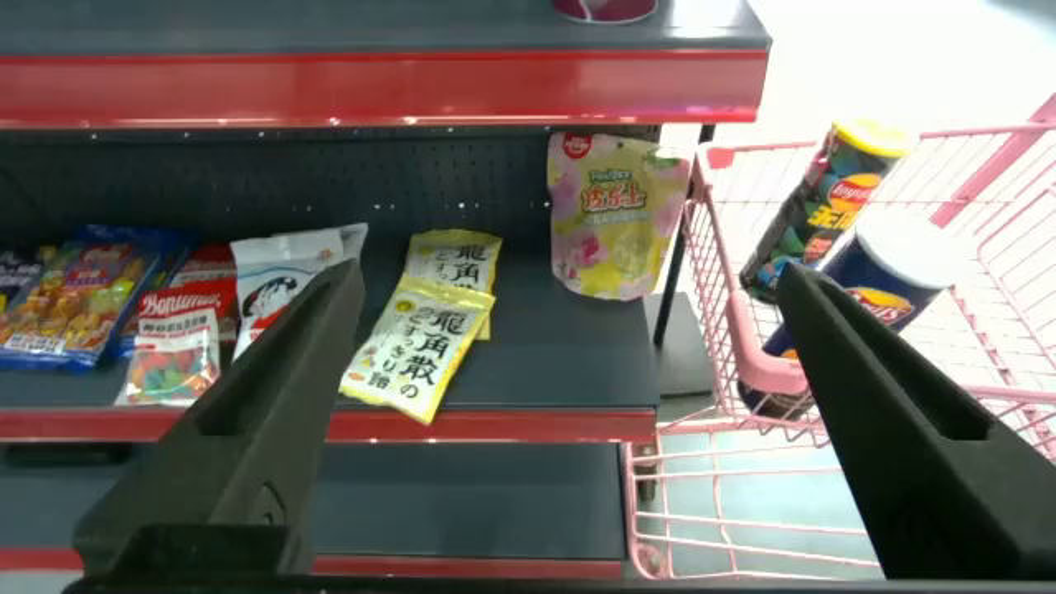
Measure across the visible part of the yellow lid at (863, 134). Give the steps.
Actual size ~ 6.3 cm
Endpoints: (834, 126), (910, 148)
Size in the image = sqrt((910 - 834)**2 + (148 - 126)**2) = 79 px
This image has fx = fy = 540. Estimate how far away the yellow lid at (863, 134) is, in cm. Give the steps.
Distance from the camera = focal length * actual size / size in the image = 540 * 6.3 / 79 = 43.1 cm
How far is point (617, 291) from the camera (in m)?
0.712
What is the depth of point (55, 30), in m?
0.331
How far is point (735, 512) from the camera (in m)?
1.001
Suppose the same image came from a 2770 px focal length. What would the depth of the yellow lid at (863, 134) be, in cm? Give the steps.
Distance from the camera = focal length * actual size / size in the image = 2770 * 6.3 / 79 = 220.9 cm
